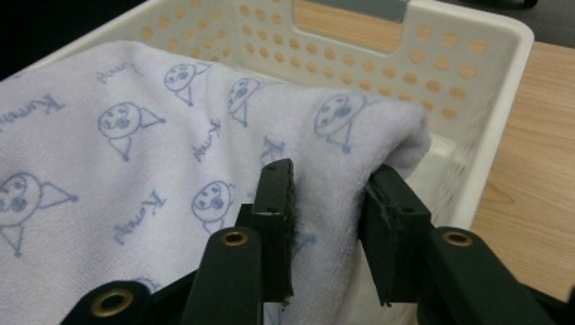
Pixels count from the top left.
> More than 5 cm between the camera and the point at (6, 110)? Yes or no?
Yes.
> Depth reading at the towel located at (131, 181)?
Roughly 13.0 cm.
